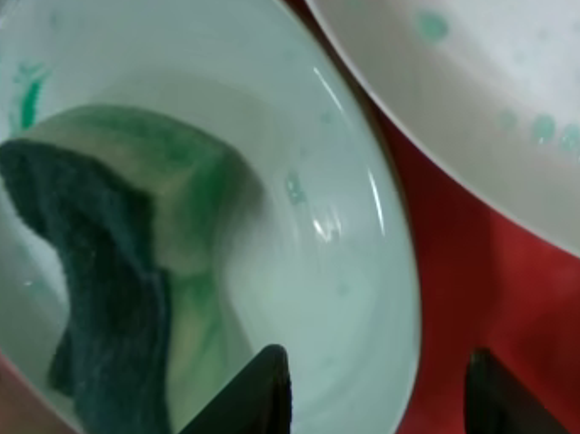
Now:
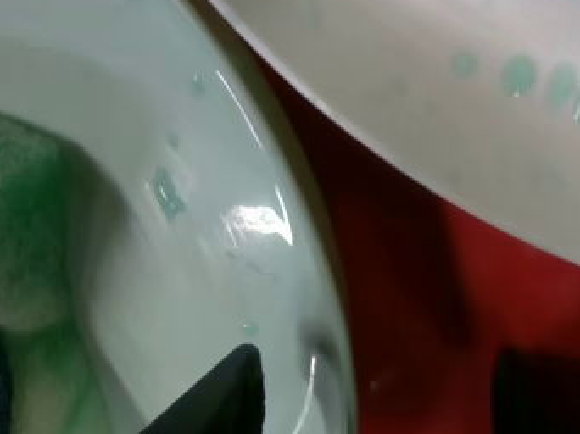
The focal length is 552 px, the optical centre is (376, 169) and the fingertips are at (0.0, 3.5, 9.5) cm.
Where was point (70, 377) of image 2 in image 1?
[206, 313]
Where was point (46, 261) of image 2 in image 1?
[204, 228]
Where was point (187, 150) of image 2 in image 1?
[313, 159]
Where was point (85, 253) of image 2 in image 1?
[228, 224]
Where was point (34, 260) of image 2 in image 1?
[199, 226]
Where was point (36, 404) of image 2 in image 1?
[184, 329]
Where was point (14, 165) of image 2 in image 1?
[198, 161]
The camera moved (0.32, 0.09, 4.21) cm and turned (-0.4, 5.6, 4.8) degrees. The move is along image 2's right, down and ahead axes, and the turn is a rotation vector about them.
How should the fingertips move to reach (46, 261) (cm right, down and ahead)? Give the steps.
Match in image 1: (204, 228)
Lens distortion: small
Corrected for the turn = (204, 228) rotated by (0.4, -5.6, -4.8) degrees = (149, 243)
Disparity in x = 149 − 46 = 103 px
Pixels from centre = 149 − 376 = -227 px
Depth = (focal length × move right − pixels from centre × move ahead) ÷ disparity = (552 × 0.32 − (-227) × 4.21) ÷ 103 = (176.64 − (-955.67)) ÷ 103 = 1132.31 ÷ 103 = 11.0 cm
Right of the camera = (x − centre x) × depth ÷ focal length = (46 − 376) × 11.0 ÷ 552 = -6.6 cm
Down from the camera = (y − centre y) × depth ÷ focal length = (261 − 169) × 11.0 ÷ 552 = 1.8 cm
Offset = (right, down, depth) − fingertips = (-6.6, 1.8, 11.0) − (0.0, 3.5, 9.5) = (-6.6, -1.7, 1.5) cm
Is that point where the fingertips would close? no
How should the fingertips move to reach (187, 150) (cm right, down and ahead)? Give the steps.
Match in image 1: (313, 159)
Lens distortion: small
Corrected for the turn = (313, 159) rotated by (0.4, -5.6, -4.8) degrees = (257, 163)
Disparity in x = 257 − 187 = 70 px
Pixels from centre = 257 − 376 = -119 px
Depth = (focal length × move right − pixels from centre × move ahead) ÷ disparity = (552 × 0.32 − (-119) × 4.21) ÷ 70 = (176.64 − (-500.99)) ÷ 70 = 677.63 ÷ 70 = 9.7 cm
Right of the camera = (x − centre x) × depth ÷ focal length = (187 − 376) × 9.7 ÷ 552 = -3.3 cm
Down from the camera = (y − centre y) × depth ÷ focal length = (150 − 169) × 9.7 ÷ 552 = -0.3 cm
Offset = (right, down, depth) − fingertips = (-3.3, -0.3, 9.7) − (0.0, 3.5, 9.5) = (-3.3, -3.8, 0.2) cm
Is that point where the fingertips would close? no
